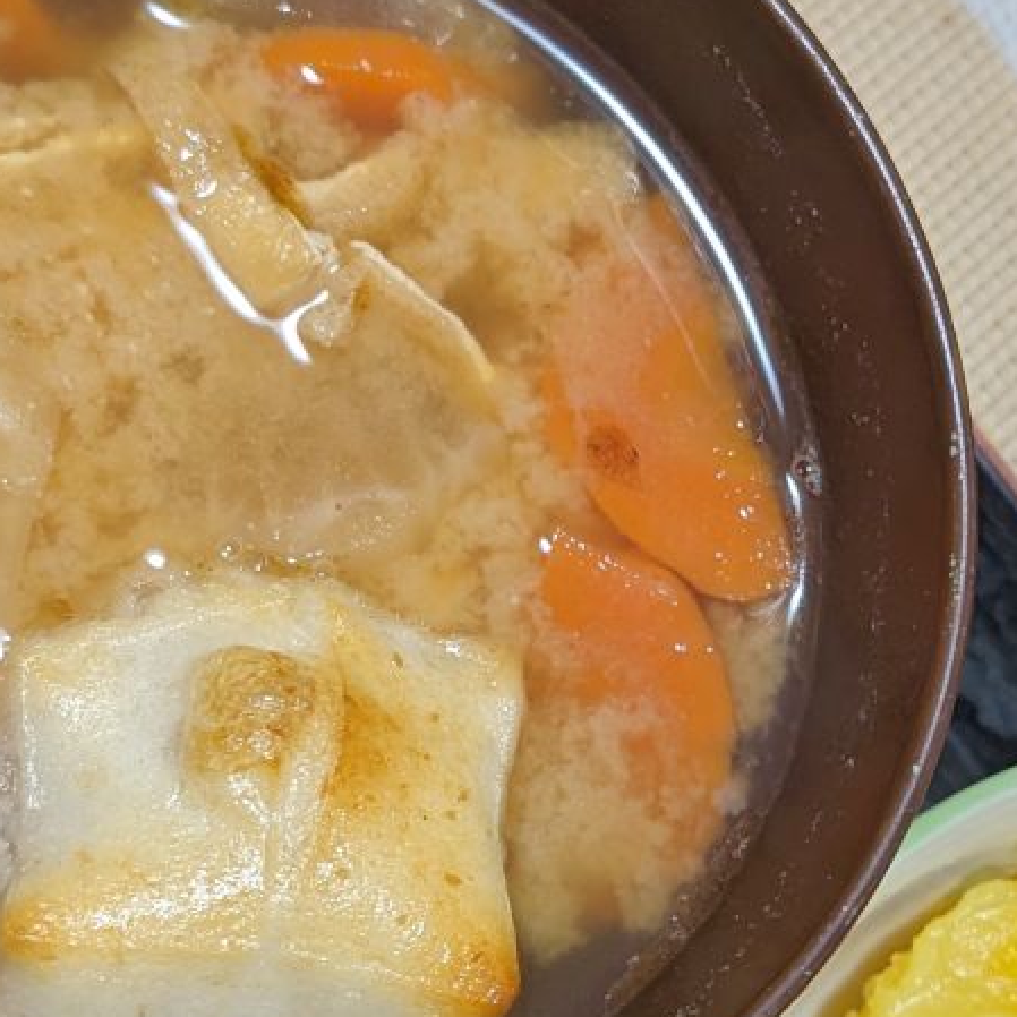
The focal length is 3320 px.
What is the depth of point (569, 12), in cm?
27.6
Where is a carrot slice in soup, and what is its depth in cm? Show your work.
Position in the image: (664, 420)
Edge pixels: (603, 257), (737, 605)
Span in pixels = sqrt((737 - 603)^2 + (605 - 257)^2) = 373 px
True span: about 3.1 cm
Depth = focal length * true span / span in pixels = 3320 * 3.1 / 373 = 27.6 cm
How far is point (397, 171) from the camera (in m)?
0.271
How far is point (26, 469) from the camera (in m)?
0.259
